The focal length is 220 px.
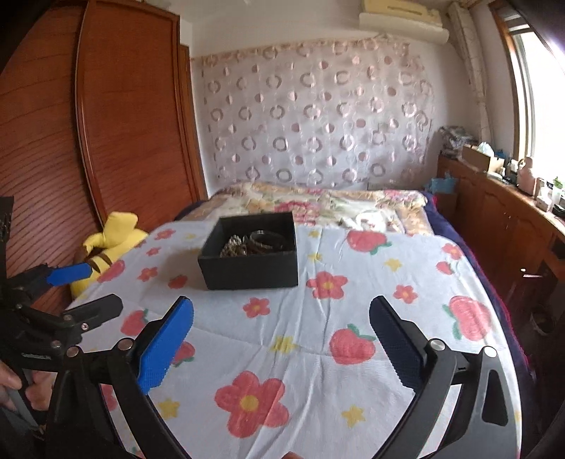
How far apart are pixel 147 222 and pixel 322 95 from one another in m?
1.76

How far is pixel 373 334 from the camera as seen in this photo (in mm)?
207

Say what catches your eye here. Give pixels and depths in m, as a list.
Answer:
- plush toy (113,237): 0.585 m
- quilt (318,335): 0.216 m
- box (251,258): 0.261 m

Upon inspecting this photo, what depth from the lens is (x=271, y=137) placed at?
1966 mm

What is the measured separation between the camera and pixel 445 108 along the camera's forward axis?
4.439 ft

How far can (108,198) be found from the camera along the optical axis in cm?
71.2

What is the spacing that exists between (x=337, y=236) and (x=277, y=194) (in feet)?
3.44

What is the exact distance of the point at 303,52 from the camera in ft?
4.78

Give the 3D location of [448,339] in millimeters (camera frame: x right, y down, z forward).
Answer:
(192, 116, 174)

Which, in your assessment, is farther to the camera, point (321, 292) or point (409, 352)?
point (321, 292)

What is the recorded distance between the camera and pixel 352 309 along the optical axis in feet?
0.80

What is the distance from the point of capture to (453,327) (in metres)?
0.18

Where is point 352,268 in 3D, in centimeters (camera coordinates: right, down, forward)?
(10.6, 4.5, 31.0)

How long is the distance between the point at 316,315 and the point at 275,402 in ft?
0.37

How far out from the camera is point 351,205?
117.6 cm

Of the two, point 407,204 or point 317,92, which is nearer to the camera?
point 407,204

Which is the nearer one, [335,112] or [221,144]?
[335,112]

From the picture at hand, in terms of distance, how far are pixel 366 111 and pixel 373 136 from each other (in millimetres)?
248
